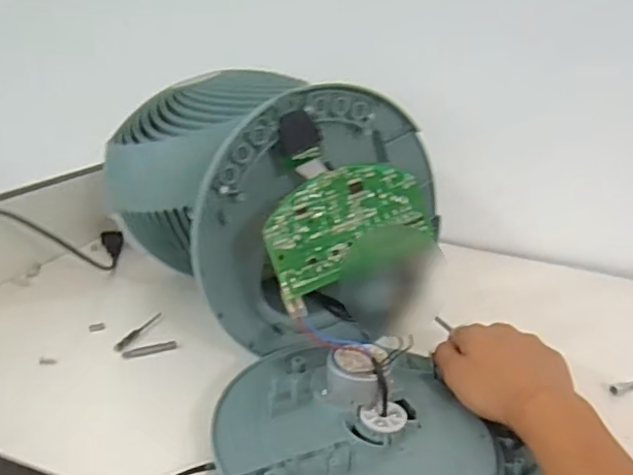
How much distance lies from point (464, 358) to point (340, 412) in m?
0.109

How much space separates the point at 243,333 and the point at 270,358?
32 mm

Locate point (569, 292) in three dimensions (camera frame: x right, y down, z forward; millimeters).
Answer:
(293, 64, 703)

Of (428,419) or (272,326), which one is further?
(272,326)

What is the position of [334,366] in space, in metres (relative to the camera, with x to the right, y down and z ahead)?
(0.013, 0.096, 0.454)

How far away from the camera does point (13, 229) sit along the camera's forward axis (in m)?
0.644

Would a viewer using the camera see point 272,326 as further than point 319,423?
Yes

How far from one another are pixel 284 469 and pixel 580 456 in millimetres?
186

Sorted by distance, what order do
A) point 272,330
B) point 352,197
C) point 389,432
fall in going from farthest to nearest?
point 272,330 > point 352,197 > point 389,432

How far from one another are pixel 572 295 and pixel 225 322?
42.0cm

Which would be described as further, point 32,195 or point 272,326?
point 32,195

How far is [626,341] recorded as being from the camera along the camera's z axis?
630mm

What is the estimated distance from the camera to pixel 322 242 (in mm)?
464

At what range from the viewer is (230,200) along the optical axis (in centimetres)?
48.7

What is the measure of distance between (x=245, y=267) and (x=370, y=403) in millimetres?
158

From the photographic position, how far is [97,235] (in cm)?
76.4

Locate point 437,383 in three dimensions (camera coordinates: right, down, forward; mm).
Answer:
(98, 119, 494)

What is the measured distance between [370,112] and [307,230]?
5.33 inches

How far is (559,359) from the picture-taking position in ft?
1.560

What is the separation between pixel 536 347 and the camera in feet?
1.571

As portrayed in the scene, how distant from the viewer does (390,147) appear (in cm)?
54.9

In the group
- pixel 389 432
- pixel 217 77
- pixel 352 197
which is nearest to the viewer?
pixel 389 432

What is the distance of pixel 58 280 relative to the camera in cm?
66.9
